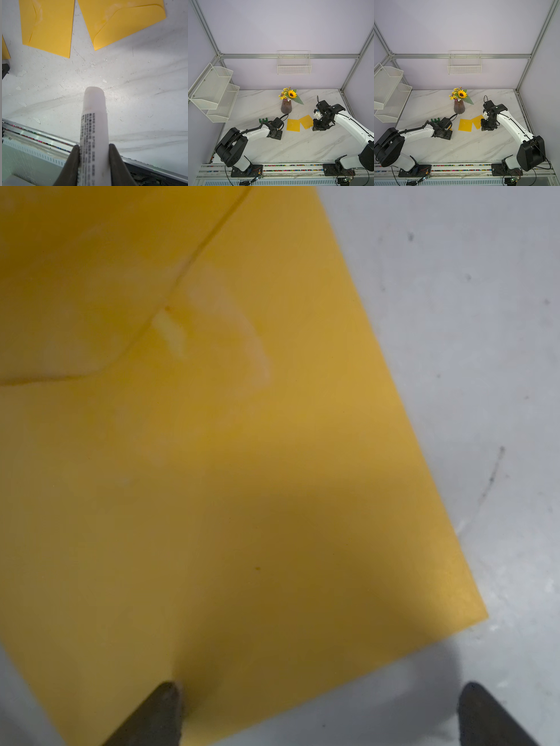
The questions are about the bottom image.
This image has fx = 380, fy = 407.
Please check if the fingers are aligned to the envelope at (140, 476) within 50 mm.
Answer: nope
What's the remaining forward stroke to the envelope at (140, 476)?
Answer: about 0.016 m
